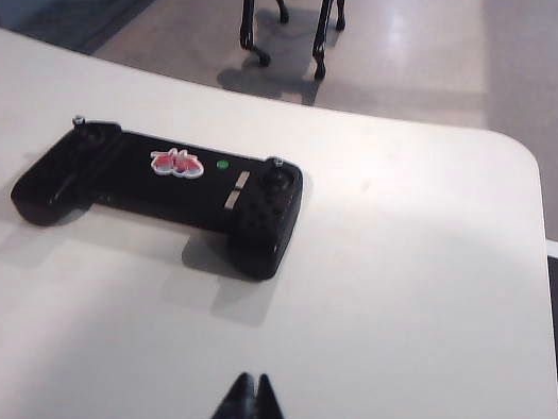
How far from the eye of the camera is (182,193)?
0.39 m

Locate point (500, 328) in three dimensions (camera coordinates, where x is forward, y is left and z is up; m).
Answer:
(0.349, -0.160, -0.086)

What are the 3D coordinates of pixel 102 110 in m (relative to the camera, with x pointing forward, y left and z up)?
(0.512, 0.184, 0.104)

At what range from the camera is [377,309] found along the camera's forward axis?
1.170 ft

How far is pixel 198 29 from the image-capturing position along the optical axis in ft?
7.05

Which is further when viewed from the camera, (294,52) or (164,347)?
(294,52)

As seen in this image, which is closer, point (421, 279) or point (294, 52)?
point (421, 279)

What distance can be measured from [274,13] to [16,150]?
6.705ft

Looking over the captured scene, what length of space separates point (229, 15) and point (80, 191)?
2.07m

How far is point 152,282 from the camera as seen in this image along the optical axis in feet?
1.20

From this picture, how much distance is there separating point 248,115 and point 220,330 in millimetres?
254

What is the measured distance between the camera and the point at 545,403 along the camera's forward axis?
31.3 centimetres

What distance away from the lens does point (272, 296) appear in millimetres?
362

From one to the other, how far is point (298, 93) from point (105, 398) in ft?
5.31

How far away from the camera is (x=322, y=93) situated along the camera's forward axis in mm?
1822

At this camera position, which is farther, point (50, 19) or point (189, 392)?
point (50, 19)

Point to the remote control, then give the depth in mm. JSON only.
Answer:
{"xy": [166, 189], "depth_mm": 393}

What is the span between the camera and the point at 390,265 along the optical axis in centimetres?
38.4
